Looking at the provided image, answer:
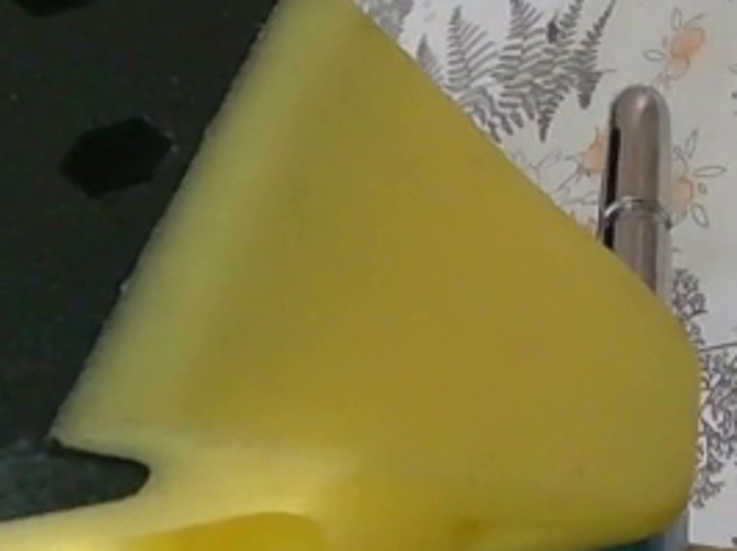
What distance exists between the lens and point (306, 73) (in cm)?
6.4

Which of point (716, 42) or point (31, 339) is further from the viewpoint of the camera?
point (716, 42)

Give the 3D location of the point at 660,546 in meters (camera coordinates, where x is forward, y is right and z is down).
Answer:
(0.070, 0.019, 0.018)

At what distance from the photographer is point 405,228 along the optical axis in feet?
0.200

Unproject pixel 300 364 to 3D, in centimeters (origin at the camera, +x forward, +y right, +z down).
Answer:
(5.4, -0.3, 0.4)

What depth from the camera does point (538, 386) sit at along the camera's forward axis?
6.2cm

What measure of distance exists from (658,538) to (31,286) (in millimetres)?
41

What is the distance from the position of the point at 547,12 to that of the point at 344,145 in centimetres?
36.5

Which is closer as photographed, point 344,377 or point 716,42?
point 344,377

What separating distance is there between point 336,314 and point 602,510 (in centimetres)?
2.0

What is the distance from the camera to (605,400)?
6.5 centimetres

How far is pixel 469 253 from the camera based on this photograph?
63mm

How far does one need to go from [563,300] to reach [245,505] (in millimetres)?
24

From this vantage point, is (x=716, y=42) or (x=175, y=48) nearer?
(x=175, y=48)

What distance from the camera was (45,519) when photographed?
0.055m

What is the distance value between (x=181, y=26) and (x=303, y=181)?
0.015 meters

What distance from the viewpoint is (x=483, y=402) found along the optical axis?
0.195ft

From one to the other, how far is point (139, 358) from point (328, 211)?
1.3 centimetres

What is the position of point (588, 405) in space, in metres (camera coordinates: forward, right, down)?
(0.064, 0.013, 0.008)

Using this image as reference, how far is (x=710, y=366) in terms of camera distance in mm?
271

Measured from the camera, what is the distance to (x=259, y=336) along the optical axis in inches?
2.10
